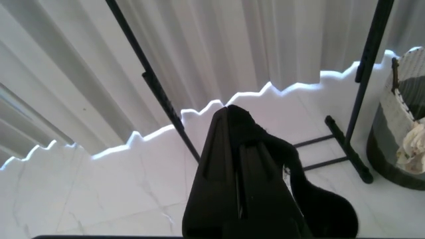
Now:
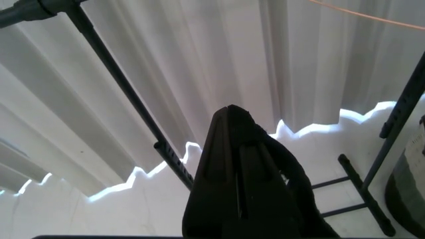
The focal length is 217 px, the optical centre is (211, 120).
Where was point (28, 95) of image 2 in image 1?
[34, 51]
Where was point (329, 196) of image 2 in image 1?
[314, 152]
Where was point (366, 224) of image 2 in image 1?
[347, 174]
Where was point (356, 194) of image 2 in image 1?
[340, 149]
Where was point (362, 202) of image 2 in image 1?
[345, 155]
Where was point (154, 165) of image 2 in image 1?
[150, 131]
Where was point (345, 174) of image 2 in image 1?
[330, 133]
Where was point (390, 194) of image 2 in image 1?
[369, 145]
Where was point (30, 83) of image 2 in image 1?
[36, 39]
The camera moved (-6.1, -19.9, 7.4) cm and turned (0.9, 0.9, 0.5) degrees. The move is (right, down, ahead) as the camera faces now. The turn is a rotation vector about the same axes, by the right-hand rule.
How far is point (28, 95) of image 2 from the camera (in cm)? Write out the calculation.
Match in image 1: (34, 51)
Lens distortion: small
Corrected for the turn = (34, 51) rotated by (-0.9, -0.9, -0.5) degrees = (29, 55)
Parallax in y = 55 - 95 = -40 px
Pixels from centre = 55 - 120 = -65 px
Depth = (focal length * move down - pixels from centre * move ahead) / parallax = (217 * (-19.9) - (-65) * 7.4) / (-40) = (-4318.3 - (-481)) / (-40) = -3837.3 / (-40) = 95.9 cm
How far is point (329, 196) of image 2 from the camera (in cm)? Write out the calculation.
Match in image 1: (314, 152)
Lens distortion: small
Corrected for the turn = (314, 152) rotated by (-0.9, -0.9, -0.5) degrees = (310, 154)
Parallax in y = 154 - 196 = -42 px
Pixels from centre = 154 - 120 = 34 px
Depth = (focal length * move down - pixels from centre * move ahead) / parallax = (217 * (-19.9) - 34 * 7.4) / (-42) = (-4318.3 - 251.6) / (-42) = -4569.9 / (-42) = 108.8 cm
